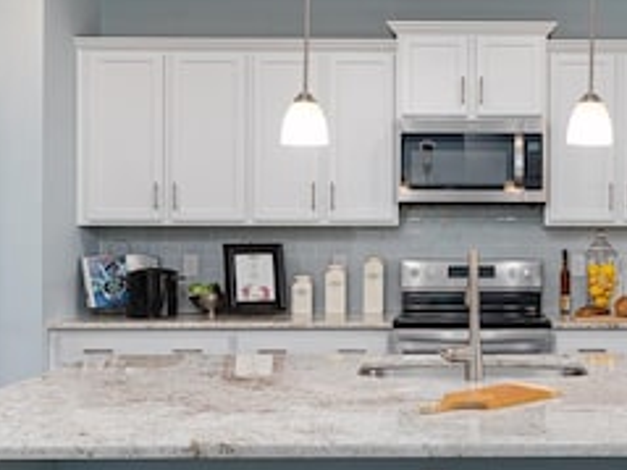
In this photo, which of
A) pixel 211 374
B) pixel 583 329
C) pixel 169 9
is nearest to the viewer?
pixel 211 374

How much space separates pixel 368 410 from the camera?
2.25 m

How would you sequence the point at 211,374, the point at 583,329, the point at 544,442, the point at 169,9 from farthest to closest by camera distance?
the point at 169,9, the point at 583,329, the point at 211,374, the point at 544,442

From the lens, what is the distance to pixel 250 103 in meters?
4.91

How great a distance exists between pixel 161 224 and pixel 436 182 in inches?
51.9

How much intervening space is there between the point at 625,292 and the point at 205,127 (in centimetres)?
223

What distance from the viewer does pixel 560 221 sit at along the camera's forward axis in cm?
474

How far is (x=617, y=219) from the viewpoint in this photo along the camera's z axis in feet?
15.4

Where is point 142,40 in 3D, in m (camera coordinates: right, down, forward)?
(-0.78, -0.92, 4.93)

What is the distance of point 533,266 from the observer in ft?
16.1

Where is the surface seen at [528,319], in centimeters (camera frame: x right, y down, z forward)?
(98, 38, 452)

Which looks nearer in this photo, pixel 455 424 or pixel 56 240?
pixel 455 424

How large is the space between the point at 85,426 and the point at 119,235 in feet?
10.5

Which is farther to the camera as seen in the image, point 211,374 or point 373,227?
point 373,227

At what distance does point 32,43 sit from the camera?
4671 mm

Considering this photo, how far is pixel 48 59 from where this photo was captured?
4706 mm

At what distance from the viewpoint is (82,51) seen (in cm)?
499

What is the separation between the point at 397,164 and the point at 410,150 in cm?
10

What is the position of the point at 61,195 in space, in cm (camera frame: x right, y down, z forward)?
(-113, -18, 488)

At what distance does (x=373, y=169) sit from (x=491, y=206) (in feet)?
2.17

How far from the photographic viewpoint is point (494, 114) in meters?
4.66

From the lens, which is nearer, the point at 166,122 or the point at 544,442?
the point at 544,442

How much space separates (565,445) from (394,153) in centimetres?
303
